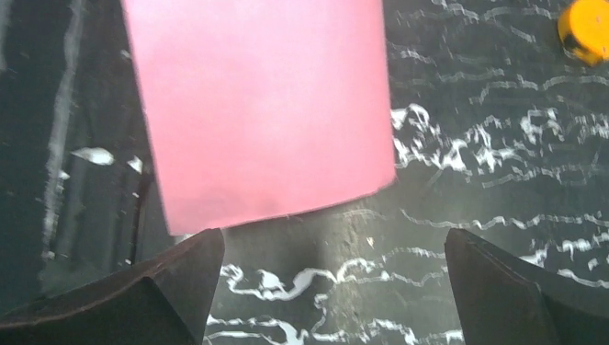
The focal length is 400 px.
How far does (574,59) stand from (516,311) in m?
0.398

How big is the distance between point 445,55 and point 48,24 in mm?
350

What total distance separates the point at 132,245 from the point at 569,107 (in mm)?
420

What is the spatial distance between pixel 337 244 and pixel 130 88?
221 millimetres

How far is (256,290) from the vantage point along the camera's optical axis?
0.329m

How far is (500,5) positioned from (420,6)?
84mm

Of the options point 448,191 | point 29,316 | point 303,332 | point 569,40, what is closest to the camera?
point 29,316

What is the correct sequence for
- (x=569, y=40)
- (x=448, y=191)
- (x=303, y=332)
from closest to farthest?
(x=303, y=332) < (x=448, y=191) < (x=569, y=40)

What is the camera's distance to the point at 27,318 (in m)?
0.070

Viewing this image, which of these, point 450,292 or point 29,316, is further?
point 450,292

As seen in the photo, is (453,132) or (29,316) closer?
(29,316)

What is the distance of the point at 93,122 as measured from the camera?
1.140 ft

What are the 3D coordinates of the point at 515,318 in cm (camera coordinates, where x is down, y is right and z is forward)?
(3.4, 4.9, 8.6)

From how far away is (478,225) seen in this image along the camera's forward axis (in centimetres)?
34.7

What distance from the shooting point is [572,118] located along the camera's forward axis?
369 mm

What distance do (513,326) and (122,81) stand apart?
35.5cm

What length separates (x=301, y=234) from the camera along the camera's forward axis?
33.8 centimetres

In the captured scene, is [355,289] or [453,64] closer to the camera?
[355,289]

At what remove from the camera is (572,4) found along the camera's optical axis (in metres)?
0.370

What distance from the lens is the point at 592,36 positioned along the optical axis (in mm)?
363

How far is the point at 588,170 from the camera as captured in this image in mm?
361

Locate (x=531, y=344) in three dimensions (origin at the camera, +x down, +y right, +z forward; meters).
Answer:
(0.036, 0.048, 0.079)

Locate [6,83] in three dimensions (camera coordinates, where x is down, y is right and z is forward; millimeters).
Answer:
(-72, -241, 346)
